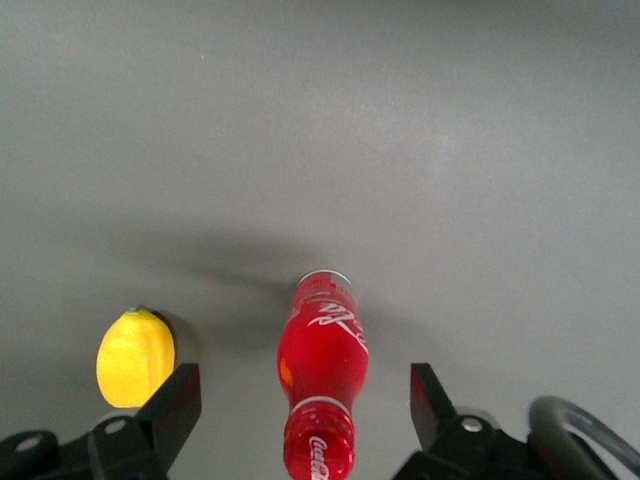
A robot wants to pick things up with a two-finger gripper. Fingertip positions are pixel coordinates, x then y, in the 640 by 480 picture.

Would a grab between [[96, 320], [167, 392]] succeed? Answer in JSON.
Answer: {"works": true}

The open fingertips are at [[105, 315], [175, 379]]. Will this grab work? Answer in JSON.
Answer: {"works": true}

